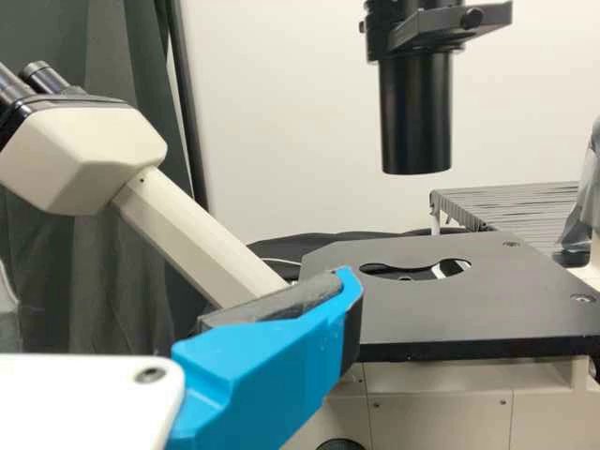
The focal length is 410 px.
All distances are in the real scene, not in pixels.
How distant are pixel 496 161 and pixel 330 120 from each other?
1.232 feet

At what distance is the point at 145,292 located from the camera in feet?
2.879

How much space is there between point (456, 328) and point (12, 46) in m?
0.825

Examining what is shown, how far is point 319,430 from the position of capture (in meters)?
0.275

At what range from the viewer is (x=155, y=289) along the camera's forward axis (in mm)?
888

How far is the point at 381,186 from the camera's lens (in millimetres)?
954

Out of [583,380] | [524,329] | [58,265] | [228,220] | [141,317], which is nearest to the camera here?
[524,329]

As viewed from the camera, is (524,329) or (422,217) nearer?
(524,329)

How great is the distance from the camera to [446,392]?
26.4 cm

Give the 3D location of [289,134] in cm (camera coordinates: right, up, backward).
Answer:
(-2.5, 21.2, -95.4)

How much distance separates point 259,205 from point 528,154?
2.015 ft

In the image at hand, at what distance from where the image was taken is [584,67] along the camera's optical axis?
84.4cm

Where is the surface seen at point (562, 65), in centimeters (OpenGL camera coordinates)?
(53.9, 33.0, -84.8)

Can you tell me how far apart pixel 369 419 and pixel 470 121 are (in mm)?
785

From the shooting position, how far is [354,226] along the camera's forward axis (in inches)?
38.89

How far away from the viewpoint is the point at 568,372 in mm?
257

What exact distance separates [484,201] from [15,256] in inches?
30.99

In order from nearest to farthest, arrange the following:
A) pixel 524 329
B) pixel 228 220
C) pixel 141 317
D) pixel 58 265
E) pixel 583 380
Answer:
pixel 524 329, pixel 583 380, pixel 58 265, pixel 141 317, pixel 228 220

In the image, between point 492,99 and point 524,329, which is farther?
point 492,99

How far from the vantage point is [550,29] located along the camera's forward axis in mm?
837

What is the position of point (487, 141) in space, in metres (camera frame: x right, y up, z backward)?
(0.406, 0.184, -0.897)

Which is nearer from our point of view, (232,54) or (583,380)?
(583,380)

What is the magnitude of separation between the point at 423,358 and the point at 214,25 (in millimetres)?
912
